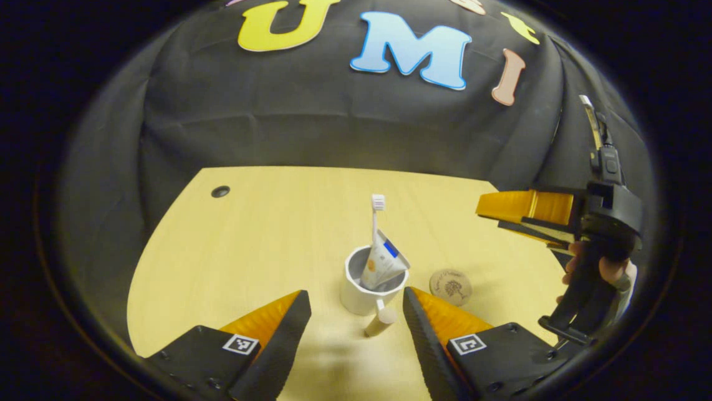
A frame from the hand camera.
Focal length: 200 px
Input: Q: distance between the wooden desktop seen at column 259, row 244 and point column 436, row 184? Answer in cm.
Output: About 61.5cm.
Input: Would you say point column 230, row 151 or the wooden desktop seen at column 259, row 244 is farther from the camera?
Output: I'd go with point column 230, row 151.
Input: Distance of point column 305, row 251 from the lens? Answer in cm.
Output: About 36.3cm from the camera.
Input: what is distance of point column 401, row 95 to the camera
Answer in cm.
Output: Its depth is about 56.6cm.
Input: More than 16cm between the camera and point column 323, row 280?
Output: Yes
